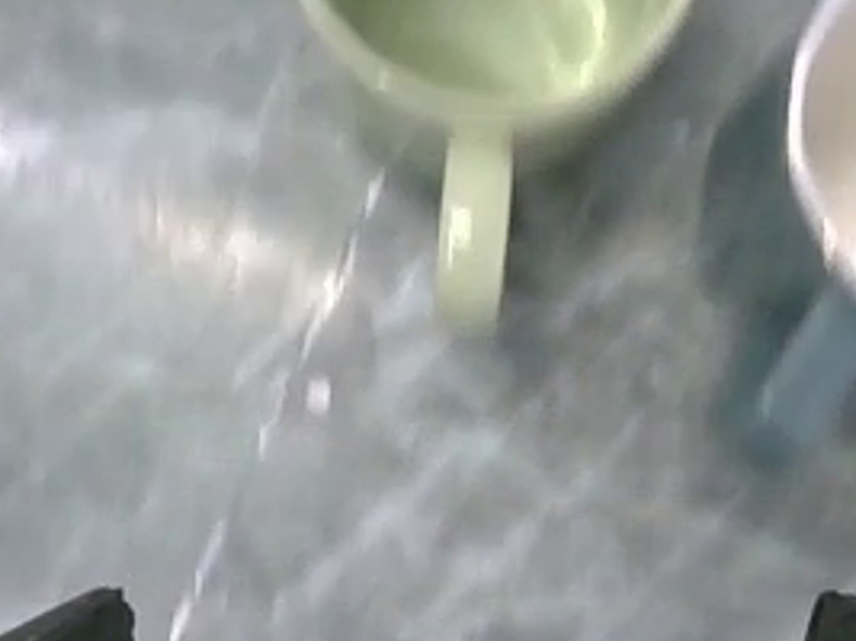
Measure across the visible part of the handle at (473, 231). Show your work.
Actual size ≈ 4.1 cm
Opposite edges: (465, 331), (482, 137)
Size in the image = √((482 − 465)² + (331 − 137)²) = 195 px
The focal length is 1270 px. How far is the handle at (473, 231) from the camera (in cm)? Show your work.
Depth = focal length × actual size / size in the image = 1270 × 4.1 / 195 = 26.7 cm
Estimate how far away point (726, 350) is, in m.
0.35
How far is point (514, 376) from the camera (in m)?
0.34
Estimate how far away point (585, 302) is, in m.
0.34
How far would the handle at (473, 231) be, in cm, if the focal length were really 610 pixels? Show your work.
Depth = focal length × actual size / size in the image = 610 × 4.1 / 195 = 12.8 cm
